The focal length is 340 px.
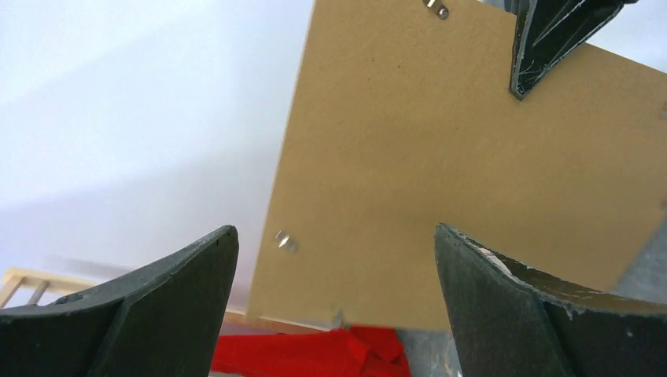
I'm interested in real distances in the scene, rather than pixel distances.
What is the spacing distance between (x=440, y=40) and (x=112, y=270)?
0.649m

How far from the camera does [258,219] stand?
693 mm

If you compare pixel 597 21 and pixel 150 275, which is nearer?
pixel 150 275

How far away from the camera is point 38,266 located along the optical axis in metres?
0.560

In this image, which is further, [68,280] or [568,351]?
[68,280]

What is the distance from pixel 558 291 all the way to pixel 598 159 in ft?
0.957

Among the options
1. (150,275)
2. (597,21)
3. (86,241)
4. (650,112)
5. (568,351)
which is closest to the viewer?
(568,351)

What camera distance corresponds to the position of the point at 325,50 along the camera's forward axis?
0.223 meters

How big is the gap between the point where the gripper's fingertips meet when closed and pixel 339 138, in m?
0.112

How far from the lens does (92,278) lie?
0.591m

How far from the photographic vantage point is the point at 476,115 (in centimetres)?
26.2

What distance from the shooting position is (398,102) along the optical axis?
9.69 inches

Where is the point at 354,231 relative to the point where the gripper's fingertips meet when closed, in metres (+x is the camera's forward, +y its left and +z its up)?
(0.126, -0.014, -0.015)

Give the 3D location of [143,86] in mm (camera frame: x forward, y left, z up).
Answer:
(568, 329, 175)

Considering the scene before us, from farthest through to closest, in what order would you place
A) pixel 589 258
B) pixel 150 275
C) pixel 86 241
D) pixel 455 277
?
pixel 86 241 → pixel 589 258 → pixel 455 277 → pixel 150 275

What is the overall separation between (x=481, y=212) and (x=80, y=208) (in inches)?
24.40

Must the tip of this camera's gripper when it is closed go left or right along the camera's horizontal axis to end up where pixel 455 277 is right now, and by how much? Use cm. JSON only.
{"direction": "right", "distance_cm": 4.3}

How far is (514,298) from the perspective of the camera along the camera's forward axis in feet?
0.263

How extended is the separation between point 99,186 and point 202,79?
25.2 centimetres

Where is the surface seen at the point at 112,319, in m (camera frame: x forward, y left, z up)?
(0.066, 0.045, -0.026)

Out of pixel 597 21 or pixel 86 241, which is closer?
pixel 597 21

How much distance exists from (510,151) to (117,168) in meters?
0.597

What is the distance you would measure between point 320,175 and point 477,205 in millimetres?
141

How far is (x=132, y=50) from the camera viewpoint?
21.75 inches

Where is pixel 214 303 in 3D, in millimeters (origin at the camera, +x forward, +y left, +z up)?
(119, 44, -40)

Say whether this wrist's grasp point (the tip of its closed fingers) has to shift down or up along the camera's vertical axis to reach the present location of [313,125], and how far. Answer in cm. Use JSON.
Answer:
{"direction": "up", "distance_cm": 6.4}

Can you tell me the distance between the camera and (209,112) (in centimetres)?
61.8
